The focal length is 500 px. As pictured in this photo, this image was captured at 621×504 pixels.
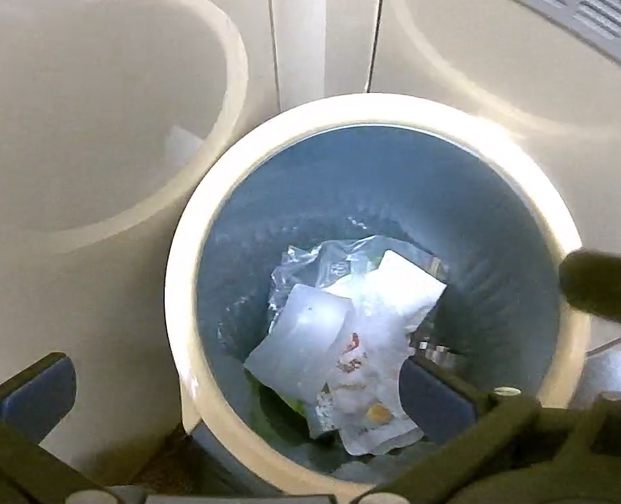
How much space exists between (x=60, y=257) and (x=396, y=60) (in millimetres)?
283

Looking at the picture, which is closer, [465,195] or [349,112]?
[349,112]

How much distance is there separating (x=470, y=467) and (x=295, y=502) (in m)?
0.030

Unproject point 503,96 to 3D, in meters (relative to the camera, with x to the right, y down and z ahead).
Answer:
(0.144, -0.111, 0.334)

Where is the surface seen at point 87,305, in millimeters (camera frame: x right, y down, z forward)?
(-136, 34, 285)

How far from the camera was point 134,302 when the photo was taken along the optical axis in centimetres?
34.3

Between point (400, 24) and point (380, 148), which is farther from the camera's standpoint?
point (380, 148)

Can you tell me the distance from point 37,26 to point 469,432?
0.181 m

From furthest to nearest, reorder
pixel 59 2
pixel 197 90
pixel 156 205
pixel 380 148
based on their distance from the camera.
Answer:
pixel 380 148 → pixel 156 205 → pixel 197 90 → pixel 59 2

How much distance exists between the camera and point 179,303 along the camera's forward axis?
1.009ft

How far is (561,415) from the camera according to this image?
9.0cm

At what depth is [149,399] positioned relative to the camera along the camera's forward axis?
48.5 centimetres

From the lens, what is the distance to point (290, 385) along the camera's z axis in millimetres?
466

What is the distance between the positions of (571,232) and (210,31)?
10.88 inches

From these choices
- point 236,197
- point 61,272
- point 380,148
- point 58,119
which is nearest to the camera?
point 58,119

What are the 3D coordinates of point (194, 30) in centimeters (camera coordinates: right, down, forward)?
(-5.7, -11.5, 23.5)

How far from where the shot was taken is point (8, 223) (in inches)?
7.39

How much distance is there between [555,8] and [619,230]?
0.200m

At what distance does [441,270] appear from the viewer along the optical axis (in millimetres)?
514

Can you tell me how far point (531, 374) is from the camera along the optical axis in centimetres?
33.8

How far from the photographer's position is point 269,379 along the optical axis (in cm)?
46.5

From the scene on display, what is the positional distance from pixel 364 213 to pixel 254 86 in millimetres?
192

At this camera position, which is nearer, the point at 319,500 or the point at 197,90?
the point at 319,500
